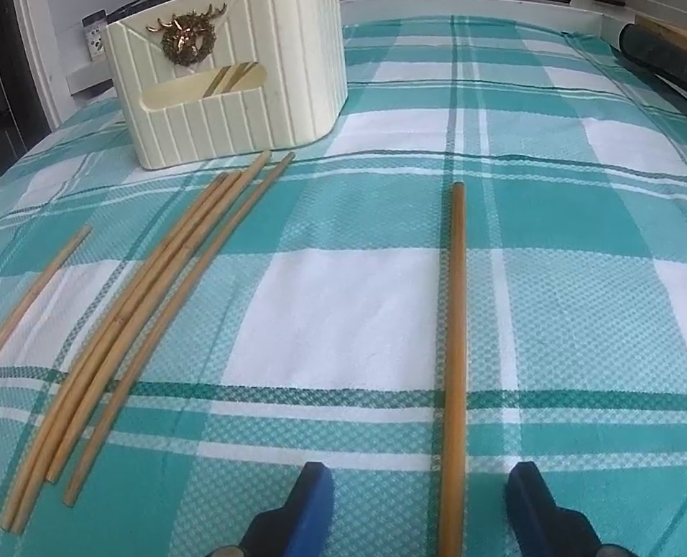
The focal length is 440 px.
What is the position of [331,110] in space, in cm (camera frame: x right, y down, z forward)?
(-1.2, -12.1, 30.4)

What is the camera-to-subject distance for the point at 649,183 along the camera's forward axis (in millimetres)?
220

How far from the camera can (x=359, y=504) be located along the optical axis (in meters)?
0.112

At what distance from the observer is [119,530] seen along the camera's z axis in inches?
4.45

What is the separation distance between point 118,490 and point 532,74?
474 millimetres

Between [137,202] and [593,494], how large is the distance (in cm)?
30.1

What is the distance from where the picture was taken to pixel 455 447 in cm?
11.9

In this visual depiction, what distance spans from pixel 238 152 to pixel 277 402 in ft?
0.697

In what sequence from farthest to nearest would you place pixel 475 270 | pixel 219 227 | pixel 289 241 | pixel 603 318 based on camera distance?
pixel 219 227
pixel 289 241
pixel 475 270
pixel 603 318

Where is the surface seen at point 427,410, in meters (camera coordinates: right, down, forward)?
(0.026, 0.041, 0.132)

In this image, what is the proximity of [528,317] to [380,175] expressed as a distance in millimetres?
129

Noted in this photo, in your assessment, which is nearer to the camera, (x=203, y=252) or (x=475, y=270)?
(x=475, y=270)

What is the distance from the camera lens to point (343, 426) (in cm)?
13.3

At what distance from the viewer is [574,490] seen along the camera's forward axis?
103 mm

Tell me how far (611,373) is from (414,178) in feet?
0.501

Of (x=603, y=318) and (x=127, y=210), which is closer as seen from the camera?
(x=603, y=318)

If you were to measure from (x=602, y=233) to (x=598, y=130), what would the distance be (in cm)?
14.3

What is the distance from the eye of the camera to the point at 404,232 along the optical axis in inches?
8.00

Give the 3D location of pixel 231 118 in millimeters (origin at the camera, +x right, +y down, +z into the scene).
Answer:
(-79, -111, 284)

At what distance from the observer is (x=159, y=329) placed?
17.7 cm

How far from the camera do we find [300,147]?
0.298 m

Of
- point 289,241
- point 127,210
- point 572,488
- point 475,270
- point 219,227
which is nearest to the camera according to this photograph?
point 572,488

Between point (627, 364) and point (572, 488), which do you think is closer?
point (572, 488)
